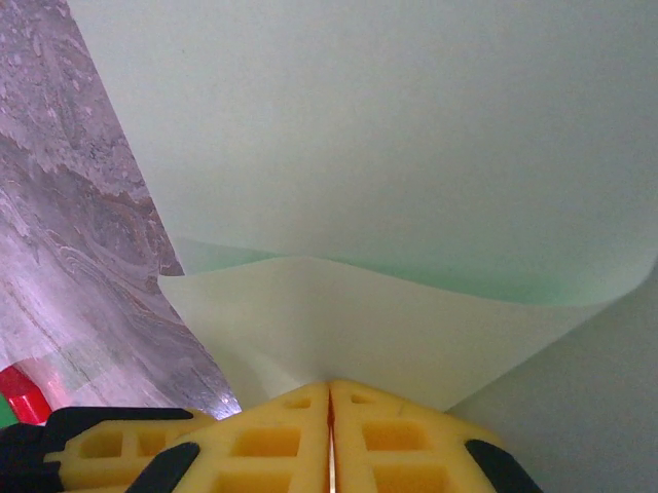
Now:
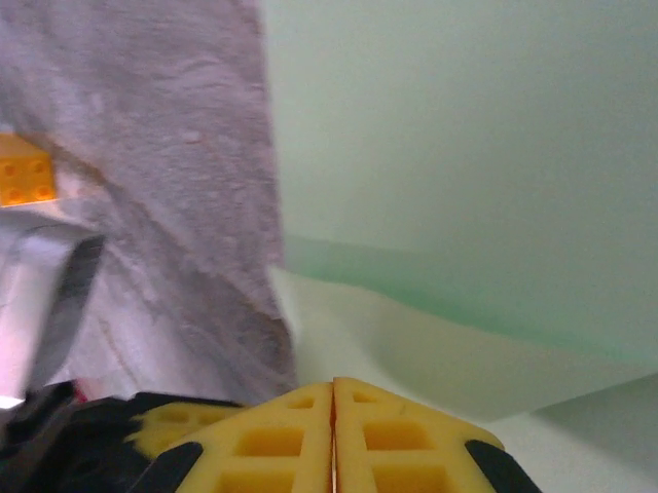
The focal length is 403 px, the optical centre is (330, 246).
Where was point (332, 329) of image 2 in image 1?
[160, 180]
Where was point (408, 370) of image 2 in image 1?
[236, 197]
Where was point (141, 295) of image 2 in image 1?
[18, 233]
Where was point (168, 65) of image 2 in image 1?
out of view
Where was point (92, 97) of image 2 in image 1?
out of view
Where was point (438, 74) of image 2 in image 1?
out of view
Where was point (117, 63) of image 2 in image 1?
out of view
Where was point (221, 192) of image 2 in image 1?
[21, 52]
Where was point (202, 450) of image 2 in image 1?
on the gripper
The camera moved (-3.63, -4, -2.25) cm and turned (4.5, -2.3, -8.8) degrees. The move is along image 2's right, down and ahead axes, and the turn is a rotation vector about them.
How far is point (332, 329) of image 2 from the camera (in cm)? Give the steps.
Same point in image 1: (160, 180)
Lens distortion: small
Corrected for the turn = (160, 180) rotated by (-4.5, 2.3, 8.8) degrees = (190, 190)
Shift in x = 190 - 332 = -142 px
Pixels from centre = 190 - 330 = -140 px
Depth = (focal length * move right - pixels from centre * move ahead) / shift = (403 * (-3.63) - (-140) * (-2.25)) / (-142) = (-1462.89 - 315) / (-142) = -1777.89 / (-142) = 12.5 cm
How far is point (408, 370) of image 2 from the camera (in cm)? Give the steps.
Same point in image 1: (236, 197)
Lens distortion: small
Corrected for the turn = (236, 197) rotated by (-4.5, 2.3, 8.8) degrees = (260, 217)
Shift in y = 217 - 370 = -153 px
Pixels from centre = 217 - 246 = -29 px
Depth = (focal length * move down - pixels from centre * move ahead) / shift = (403 * (-4) - (-29) * (-2.25)) / (-153) = (-1612 - 65.25) / (-153) = -1677.25 / (-153) = 11.0 cm
